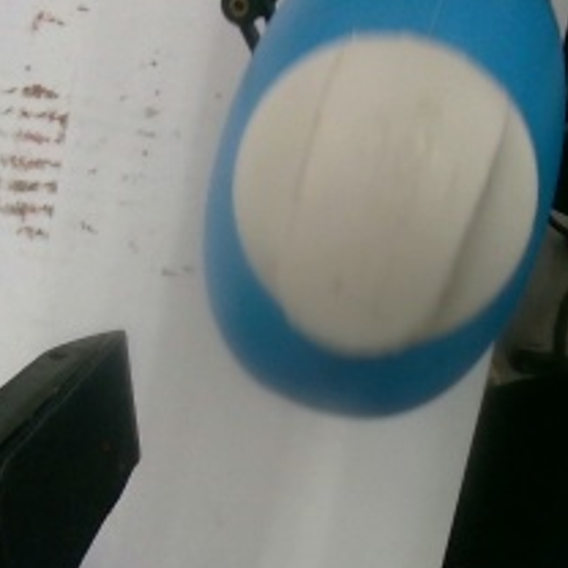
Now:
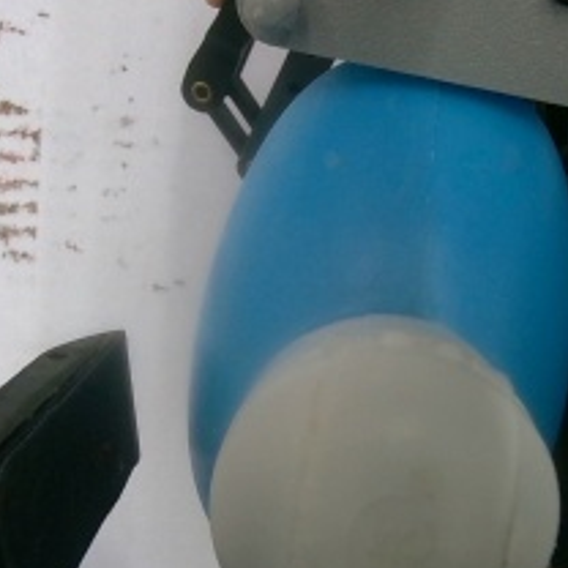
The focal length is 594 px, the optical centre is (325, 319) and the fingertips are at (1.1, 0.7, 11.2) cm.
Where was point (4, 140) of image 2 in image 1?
[32, 121]
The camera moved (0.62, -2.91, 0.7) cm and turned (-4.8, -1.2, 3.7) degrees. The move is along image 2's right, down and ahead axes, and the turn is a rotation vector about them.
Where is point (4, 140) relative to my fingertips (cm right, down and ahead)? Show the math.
Match in image 1: (32, 121)
Lens distortion: small
With the camera's turn undone = (32, 121) rotated by (4.8, 1.2, -3.7) degrees = (25, 86)
Disparity in y = 86 - 140 = -54 px
Pixels from centre = 86 - 319 = -233 px
Depth = (focal length · move down - pixels from centre · move ahead) / disparity = (594 · (-2.91) - (-233) · 0.7) / (-54) = (-1728.54 - (-163.1)) / (-54) = -1565.44 / (-54) = 29.0 cm
Right of the camera ≈ -15.8 cm
Down from the camera ≈ -8.9 cm
From the fingertips = (right, down, depth) - fingertips = (-15.8, -8.9, 29.0) - (1.1, 0.7, 11.2) = (-16.9, -9.6, 17.8) cm
Between the fingers? no
